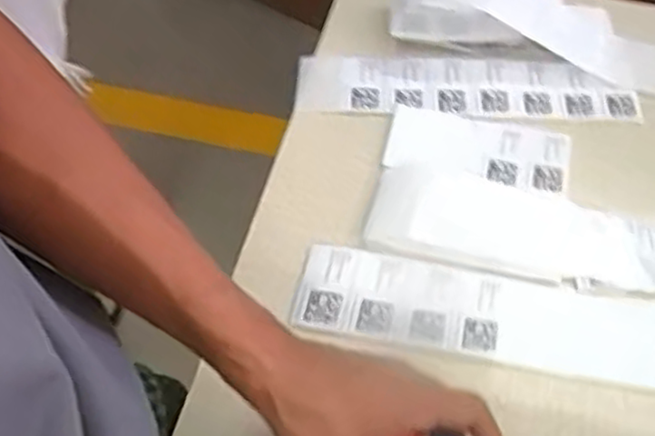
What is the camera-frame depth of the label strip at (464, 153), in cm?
59.5
